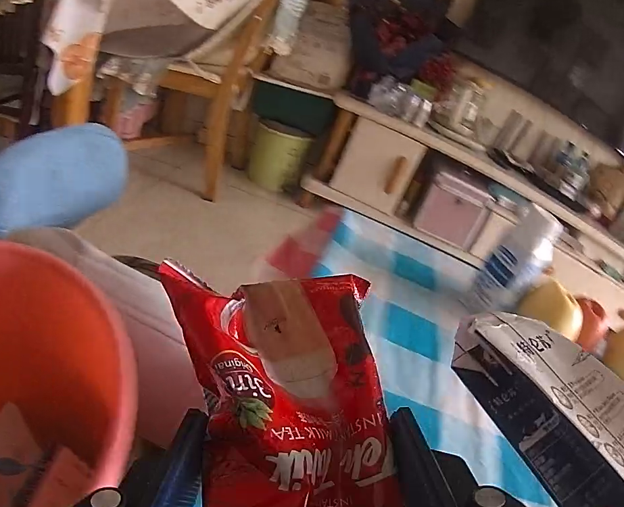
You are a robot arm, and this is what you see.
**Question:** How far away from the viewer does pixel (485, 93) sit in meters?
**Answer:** 1.47 meters

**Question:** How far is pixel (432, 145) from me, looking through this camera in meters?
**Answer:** 1.35 meters

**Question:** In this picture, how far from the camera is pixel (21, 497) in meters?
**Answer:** 0.20 meters

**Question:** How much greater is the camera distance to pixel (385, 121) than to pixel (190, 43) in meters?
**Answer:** 0.21 meters

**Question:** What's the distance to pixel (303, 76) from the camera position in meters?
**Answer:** 1.45 meters

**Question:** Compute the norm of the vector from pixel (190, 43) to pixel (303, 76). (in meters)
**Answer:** 0.46 meters

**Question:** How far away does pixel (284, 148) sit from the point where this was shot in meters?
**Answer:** 1.51 meters

